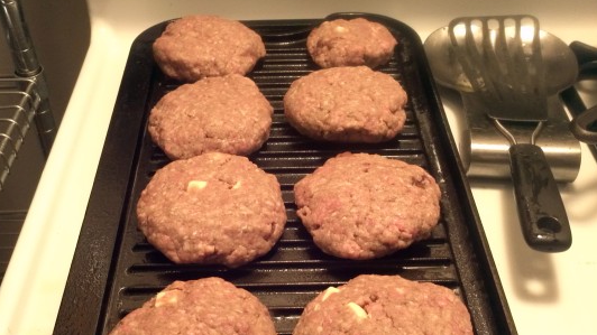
Please work out how wide the black utensil handle at <539, 201> is. Give it in cm. Leave out the unit. -> 3
Please compare the black utensil handle at <539, 201> and the kitchen utensil at <516, 103> and say which is nearer to the camera. -> black utensil handle
How much is the distance from the kitchen utensil at <516, 103> to the black utensil handle at <539, 201>, in cm? Leave out the unit. -> 12
